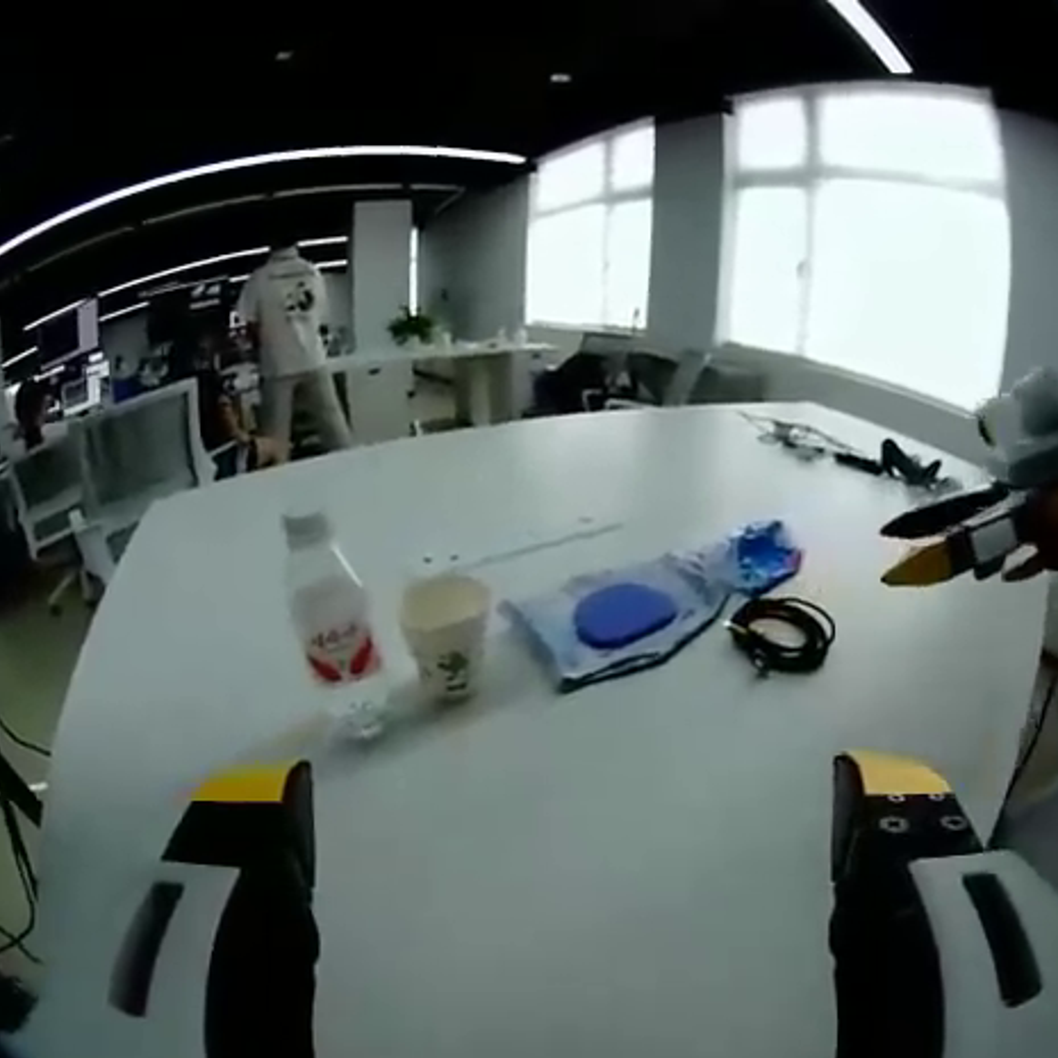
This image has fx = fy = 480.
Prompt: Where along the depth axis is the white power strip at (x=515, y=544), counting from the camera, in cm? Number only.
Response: 59.9

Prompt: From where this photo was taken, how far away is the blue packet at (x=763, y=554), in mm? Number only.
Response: 566

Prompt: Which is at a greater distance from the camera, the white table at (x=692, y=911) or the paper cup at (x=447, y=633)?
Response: paper cup

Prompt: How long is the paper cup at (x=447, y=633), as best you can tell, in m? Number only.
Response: 0.097

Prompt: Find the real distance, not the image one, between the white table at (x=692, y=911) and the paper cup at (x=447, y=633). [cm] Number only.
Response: 24.2

